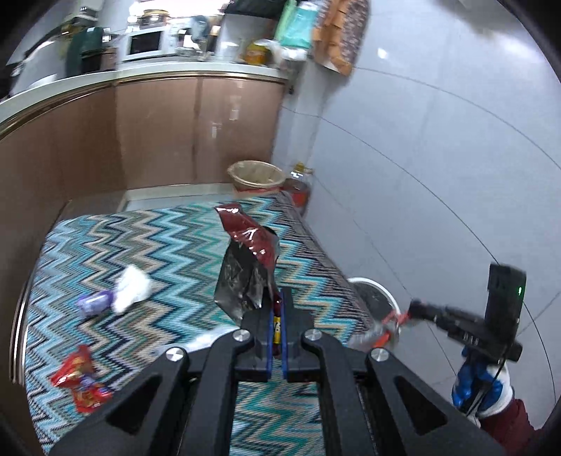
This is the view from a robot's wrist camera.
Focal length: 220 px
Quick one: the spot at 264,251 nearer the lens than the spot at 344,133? Yes.
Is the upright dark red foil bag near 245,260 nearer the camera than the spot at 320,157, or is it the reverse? upright dark red foil bag near 245,260
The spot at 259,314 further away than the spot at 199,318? No.
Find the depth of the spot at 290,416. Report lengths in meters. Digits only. 0.191
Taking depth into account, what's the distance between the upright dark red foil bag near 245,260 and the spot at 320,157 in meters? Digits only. 1.028
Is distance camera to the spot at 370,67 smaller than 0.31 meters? No.
